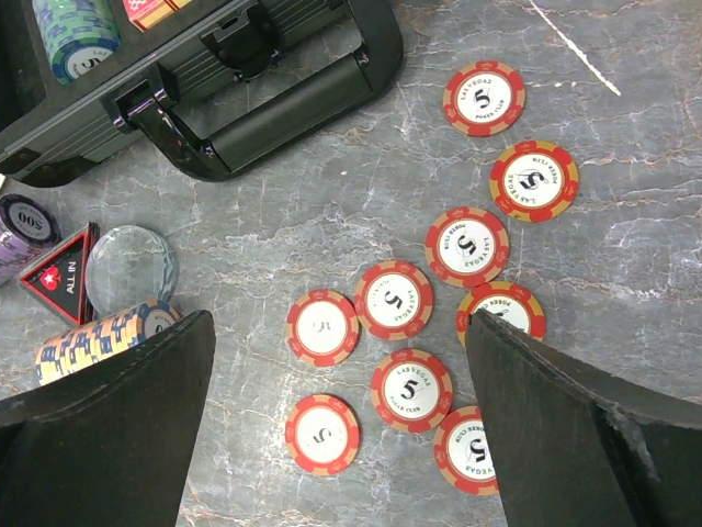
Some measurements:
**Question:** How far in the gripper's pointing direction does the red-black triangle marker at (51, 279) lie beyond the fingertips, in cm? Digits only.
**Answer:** 9.9

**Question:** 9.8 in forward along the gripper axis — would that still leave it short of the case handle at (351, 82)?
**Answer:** nope

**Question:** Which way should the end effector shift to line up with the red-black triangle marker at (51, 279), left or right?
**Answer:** left

